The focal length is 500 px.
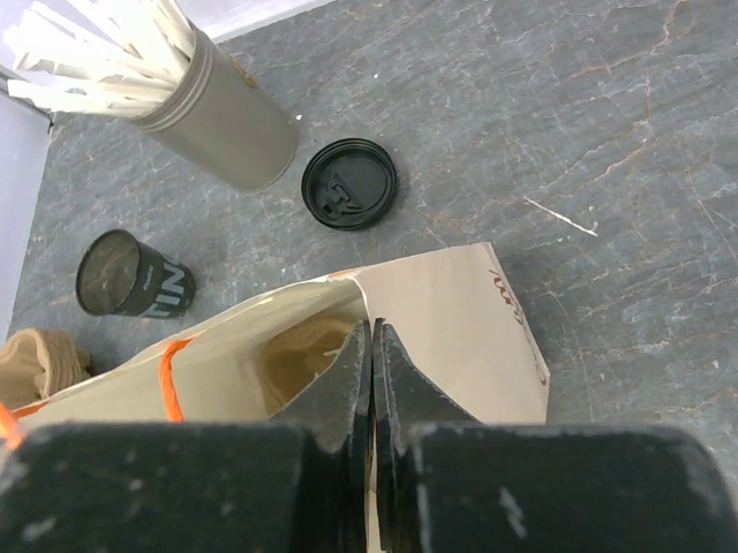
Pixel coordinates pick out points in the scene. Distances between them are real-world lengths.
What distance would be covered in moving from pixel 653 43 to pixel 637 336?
0.250 metres

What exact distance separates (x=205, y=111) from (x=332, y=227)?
6.03 inches

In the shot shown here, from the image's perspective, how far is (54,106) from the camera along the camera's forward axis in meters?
0.386

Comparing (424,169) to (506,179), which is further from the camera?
(424,169)

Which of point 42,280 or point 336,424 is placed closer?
point 336,424

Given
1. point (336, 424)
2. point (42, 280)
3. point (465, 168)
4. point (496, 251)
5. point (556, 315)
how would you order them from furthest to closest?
point (42, 280), point (465, 168), point (496, 251), point (556, 315), point (336, 424)

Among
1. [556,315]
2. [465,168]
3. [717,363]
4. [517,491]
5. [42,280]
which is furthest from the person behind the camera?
[42,280]

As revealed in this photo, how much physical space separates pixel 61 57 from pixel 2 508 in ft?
1.493

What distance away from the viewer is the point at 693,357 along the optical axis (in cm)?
34.0

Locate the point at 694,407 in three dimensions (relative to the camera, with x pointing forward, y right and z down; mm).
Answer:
(333, 223, 89)

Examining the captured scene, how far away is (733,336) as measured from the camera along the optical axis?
334 mm

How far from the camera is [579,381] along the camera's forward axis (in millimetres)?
368

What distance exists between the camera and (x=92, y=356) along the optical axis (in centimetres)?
60.7

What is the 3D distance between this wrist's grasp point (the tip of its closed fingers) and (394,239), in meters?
0.325

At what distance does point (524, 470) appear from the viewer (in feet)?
0.104

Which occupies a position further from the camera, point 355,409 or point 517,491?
point 355,409

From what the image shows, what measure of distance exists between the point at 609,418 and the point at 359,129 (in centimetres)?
35.7

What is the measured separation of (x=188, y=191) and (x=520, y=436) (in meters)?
0.631

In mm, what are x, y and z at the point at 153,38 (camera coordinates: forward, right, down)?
(392, -168, -187)

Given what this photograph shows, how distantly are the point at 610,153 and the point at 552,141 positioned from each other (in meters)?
0.049

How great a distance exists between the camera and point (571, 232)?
1.310 feet

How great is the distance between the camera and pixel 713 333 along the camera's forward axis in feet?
1.113

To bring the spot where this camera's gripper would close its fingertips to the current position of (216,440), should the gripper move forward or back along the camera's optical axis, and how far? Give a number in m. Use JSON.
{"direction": "back", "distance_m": 0.116}

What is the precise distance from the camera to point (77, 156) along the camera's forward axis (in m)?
0.735

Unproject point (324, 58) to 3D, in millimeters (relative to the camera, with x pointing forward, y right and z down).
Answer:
(571, -50, -250)

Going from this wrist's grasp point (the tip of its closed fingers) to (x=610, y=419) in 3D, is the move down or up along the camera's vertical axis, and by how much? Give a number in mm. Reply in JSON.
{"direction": "down", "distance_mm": 86}

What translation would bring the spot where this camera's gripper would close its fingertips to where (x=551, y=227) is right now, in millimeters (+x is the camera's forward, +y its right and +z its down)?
(258, 149, -58)
